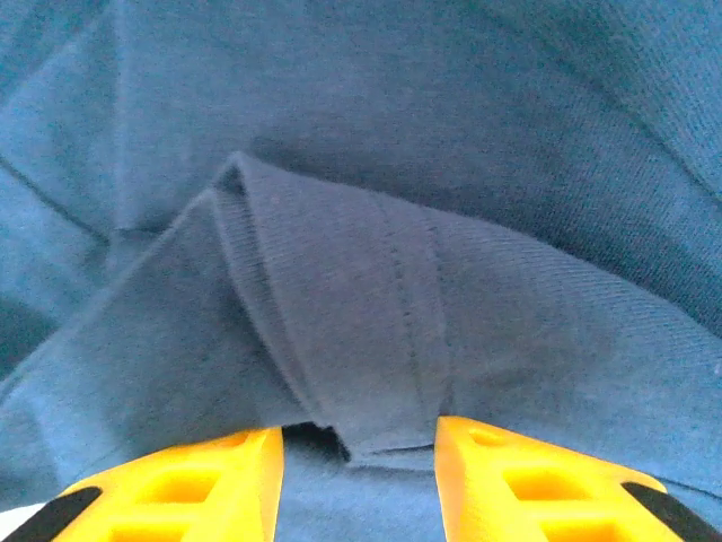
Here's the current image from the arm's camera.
How far the fingers are from the navy shirt at <372, 340>? -> approximately 26mm
